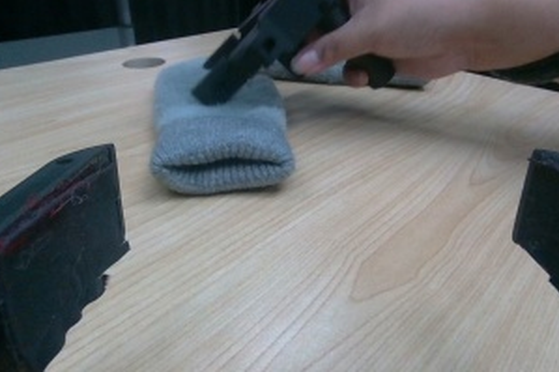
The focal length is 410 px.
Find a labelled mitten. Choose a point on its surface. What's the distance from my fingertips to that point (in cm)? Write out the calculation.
Where the fingertips would meet: at (317, 171), depth ≈ 11.2 cm
Labelled mitten: at (221, 152), depth ≈ 22.3 cm
Forward = object depth - fingertip depth = 22.3 - 11.2 = 11.1 cm
Right of the fingertips ≈ -4.2 cm
Down from the fingertips ≈ -0.4 cm
Total distance = sqrt(forward^2 + right^2 + down^2) = sqrt(11.1^2 + (-4.2)^2 + (-0.4)^2) = 11.9 cm
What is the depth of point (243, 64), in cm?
26.9
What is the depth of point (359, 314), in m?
0.160
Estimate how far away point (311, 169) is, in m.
0.265
